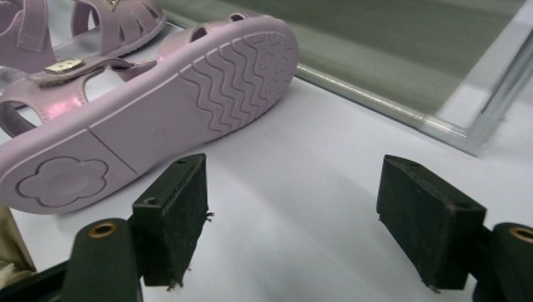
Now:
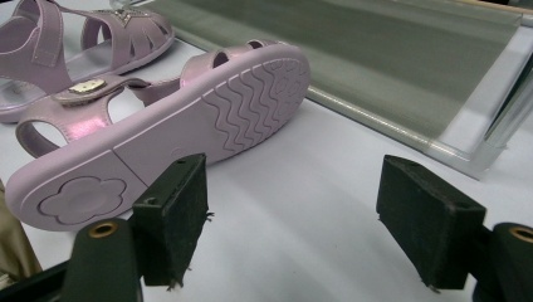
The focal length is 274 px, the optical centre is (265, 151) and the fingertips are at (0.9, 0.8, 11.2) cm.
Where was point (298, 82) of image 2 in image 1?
[285, 58]
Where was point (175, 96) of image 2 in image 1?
[152, 72]
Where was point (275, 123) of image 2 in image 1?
[264, 103]
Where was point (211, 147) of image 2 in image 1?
[196, 128]
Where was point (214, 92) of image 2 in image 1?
[192, 67]
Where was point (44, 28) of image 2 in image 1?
[28, 11]
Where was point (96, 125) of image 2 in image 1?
[72, 104]
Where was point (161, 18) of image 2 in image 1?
[151, 1]
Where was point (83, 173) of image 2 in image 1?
[60, 153]
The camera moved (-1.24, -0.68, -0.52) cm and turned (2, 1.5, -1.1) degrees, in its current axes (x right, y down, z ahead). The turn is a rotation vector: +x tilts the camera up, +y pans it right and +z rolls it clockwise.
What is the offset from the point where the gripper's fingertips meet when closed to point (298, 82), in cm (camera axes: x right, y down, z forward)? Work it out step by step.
Match in image 1: (285, 58)
Lens distortion: small
Without the rotation = (285, 58) rotated by (-2, -1.5, 1.1) degrees = (279, 69)
Parallax in x = 279 − 298 = -19 px
Pixels from centre = 279 − 265 = 14 px
Depth = (focal length × move right − pixels from centre × move ahead) / parallax = (274 × (-1.24) − 14 × (-0.52)) / (-19) = (-339.76 − (-7.28)) / (-19) = -332.48 / (-19) = 17.5 cm
Right of the camera = (x − centre x) × depth / focal length = (298 − 265) × 17.5 / 274 = 2.1 cm
Down from the camera = (y − centre y) × depth / focal length = (82 − 151) × 17.5 / 274 = -4.4 cm
Offset = (right, down, depth) − fingertips = (2.1, -4.4, 17.5) − (0.9, 0.8, 11.2) = (1.2, -5.2, 6.3) cm
Is that point where the fingertips would close? no
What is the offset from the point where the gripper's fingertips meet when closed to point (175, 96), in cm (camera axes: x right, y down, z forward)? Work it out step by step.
Match in image 1: (152, 72)
Lens distortion: small
Without the rotation = (152, 72) rotated by (-2, -1.5, 1.1) degrees = (146, 79)
Parallax in x = 146 − 175 = -29 px
Pixels from centre = 146 − 265 = -119 px
Depth = (focal length × move right − pixels from centre × move ahead) / parallax = (274 × (-1.24) − (-119) × (-0.52)) / (-29) = (-339.76 − 61.88) / (-29) = -401.64 / (-29) = 13.8 cm
Right of the camera = (x − centre x) × depth / focal length = (175 − 265) × 13.8 / 274 = -4.5 cm
Down from the camera = (y − centre y) × depth / focal length = (96 − 151) × 13.8 / 274 = -2.8 cm
Offset = (right, down, depth) − fingertips = (-4.5, -2.8, 13.8) − (0.9, 0.8, 11.2) = (-5.4, -3.6, 2.6) cm
Is that point where the fingertips would close? no
